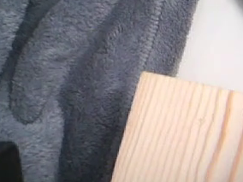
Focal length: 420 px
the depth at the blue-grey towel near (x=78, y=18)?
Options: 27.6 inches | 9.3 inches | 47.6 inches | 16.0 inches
9.3 inches
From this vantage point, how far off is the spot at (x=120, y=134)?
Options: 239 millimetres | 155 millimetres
239 millimetres
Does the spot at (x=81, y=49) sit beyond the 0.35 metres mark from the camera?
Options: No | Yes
No
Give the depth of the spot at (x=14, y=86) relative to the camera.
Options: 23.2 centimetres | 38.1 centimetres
23.2 centimetres
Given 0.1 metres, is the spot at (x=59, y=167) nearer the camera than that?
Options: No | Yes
No
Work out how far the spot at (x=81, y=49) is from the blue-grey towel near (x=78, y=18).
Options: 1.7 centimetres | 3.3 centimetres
1.7 centimetres
